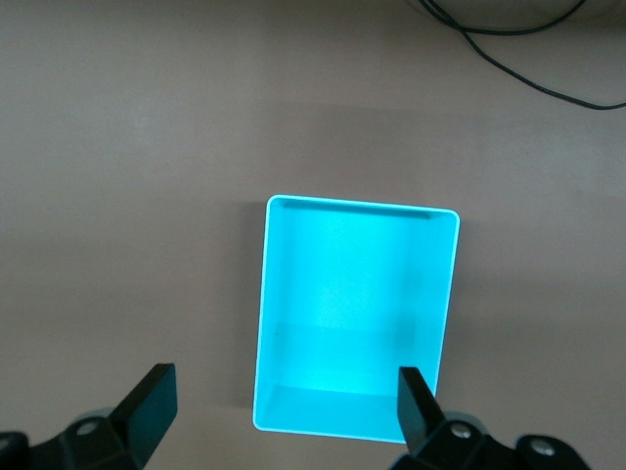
The forward distance from the fingertips along the gripper's pointing direction to the bin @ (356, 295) is sixteen inches.
With respect to the gripper tips, the lateral displacement of the bin is three inches right.
